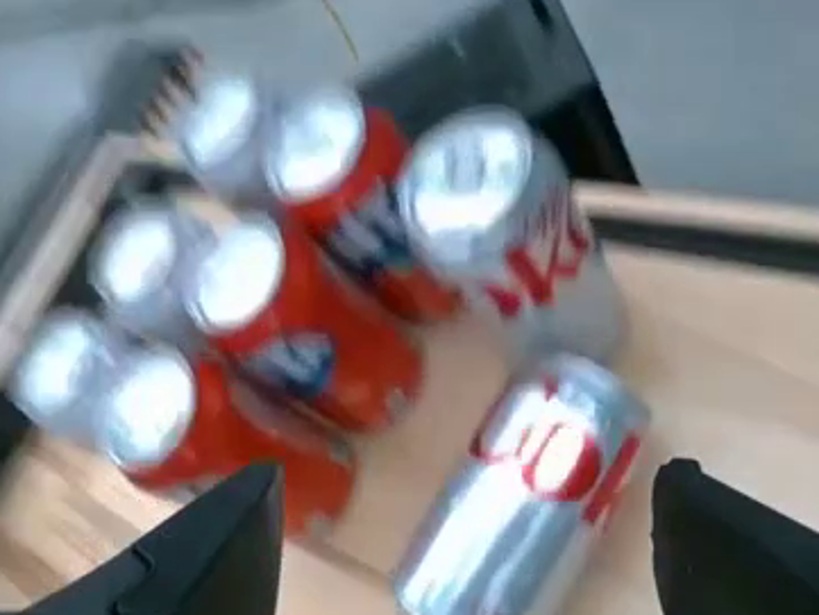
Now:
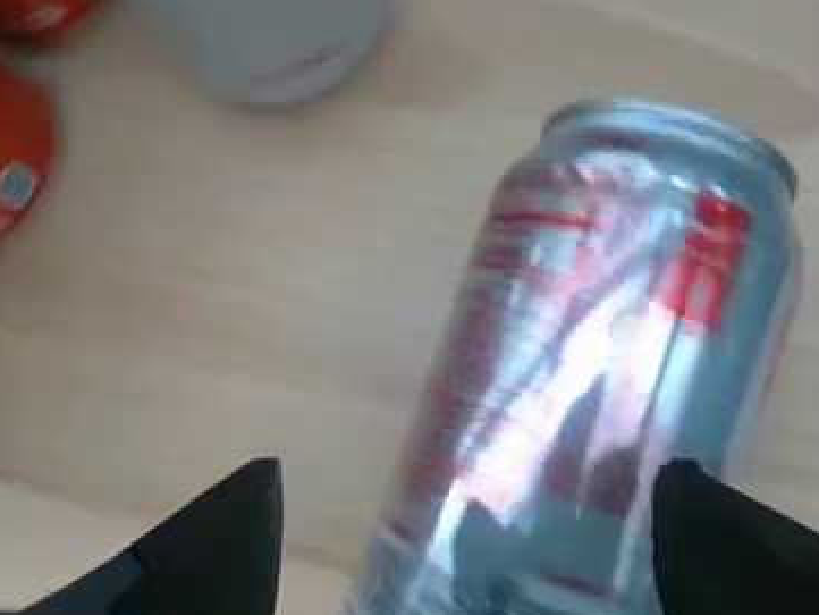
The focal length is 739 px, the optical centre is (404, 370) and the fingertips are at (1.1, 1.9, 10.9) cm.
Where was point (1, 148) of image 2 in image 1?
[393, 381]
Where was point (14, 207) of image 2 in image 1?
[392, 412]
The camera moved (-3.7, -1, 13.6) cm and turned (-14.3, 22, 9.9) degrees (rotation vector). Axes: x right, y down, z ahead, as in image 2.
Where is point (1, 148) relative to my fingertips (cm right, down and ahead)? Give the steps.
Same point in image 1: (393, 381)
Lens distortion: too large to triangulate
Estimated depth ≈ 20.8 cm
Right of the camera ≈ -11.5 cm
Down from the camera ≈ -6.3 cm
Offset = (right, down, depth) − fingertips = (-11.5, -6.3, 20.8) − (1.1, 1.9, 10.9) = (-12.6, -8.2, 9.9) cm
Between the fingers? no
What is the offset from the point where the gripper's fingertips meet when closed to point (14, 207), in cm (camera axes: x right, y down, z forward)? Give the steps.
Same point in image 1: (392, 412)
Lens distortion: too large to triangulate
Estimated depth ≈ 22.2 cm
Right of the camera ≈ -11.9 cm
Down from the camera ≈ -4.9 cm
Offset = (right, down, depth) − fingertips = (-11.9, -4.9, 22.2) − (1.1, 1.9, 10.9) = (-13.0, -6.8, 11.3) cm
Between the fingers? no
